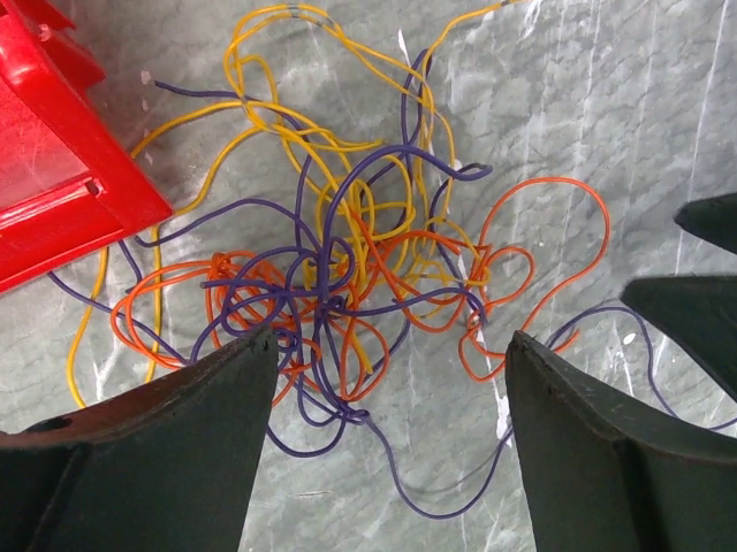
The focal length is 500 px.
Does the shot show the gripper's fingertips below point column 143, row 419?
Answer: Nope.
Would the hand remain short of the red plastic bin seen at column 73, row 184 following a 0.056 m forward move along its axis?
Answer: nope
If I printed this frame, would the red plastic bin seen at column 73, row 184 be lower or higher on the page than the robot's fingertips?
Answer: The red plastic bin seen at column 73, row 184 is higher in the frame.
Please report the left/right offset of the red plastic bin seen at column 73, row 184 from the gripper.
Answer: The left-right offset of the red plastic bin seen at column 73, row 184 with respect to the end effector is 0.094 m to the left.
